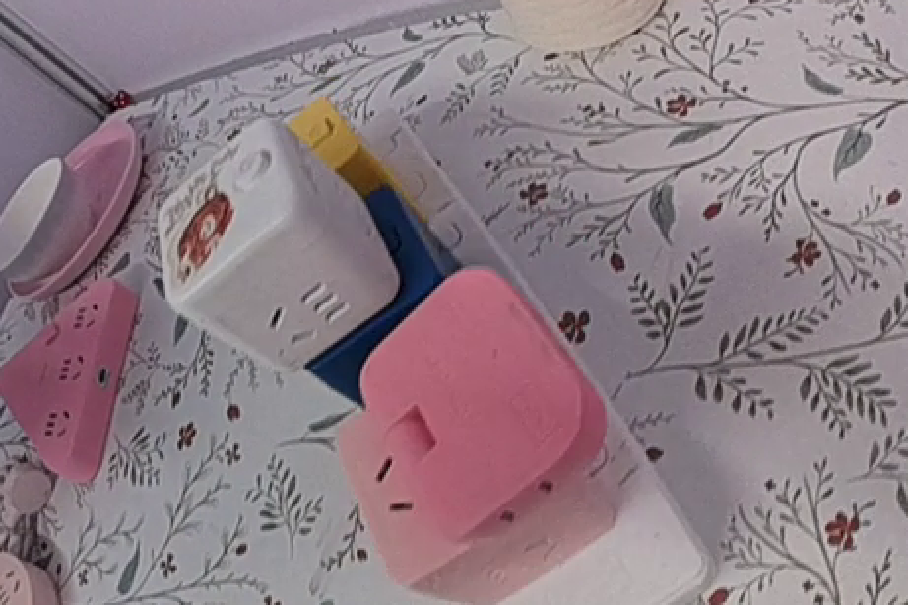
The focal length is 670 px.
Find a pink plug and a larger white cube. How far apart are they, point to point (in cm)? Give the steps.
Pink plug: pixel (477, 438), depth ~ 16.4 cm
Larger white cube: pixel (276, 261), depth ~ 19.0 cm
Difference across the image ~ 7.2 cm
Depth difference = 19.0 - 16.4 = 2.6 cm
Total distance = sqrt(difference across the image**2 + depth difference**2) = sqrt(7.2**2 + 2.6**2) = 7.7 cm
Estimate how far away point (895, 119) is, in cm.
22.7
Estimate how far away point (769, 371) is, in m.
0.228
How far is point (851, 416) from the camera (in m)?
0.202
